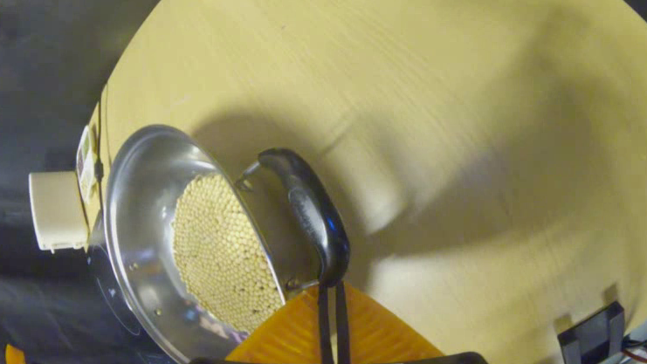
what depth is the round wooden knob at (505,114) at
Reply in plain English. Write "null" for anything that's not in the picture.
null
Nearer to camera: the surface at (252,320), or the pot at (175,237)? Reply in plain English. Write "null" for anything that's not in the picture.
Out of the surface at (252,320) and the pot at (175,237), closest to the camera is the surface at (252,320).
